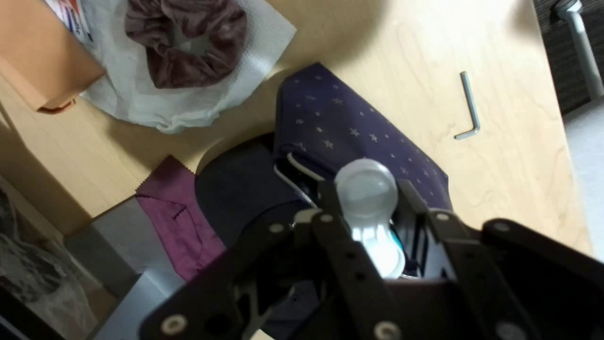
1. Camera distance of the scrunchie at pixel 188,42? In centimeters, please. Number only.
28.9
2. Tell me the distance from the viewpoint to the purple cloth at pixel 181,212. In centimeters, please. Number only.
38.7
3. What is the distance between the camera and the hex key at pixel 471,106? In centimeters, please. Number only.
30.3
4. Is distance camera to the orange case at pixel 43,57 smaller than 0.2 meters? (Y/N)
N.
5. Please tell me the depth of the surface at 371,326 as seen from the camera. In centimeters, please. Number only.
7.2
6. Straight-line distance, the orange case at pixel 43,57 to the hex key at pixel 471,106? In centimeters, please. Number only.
36.1
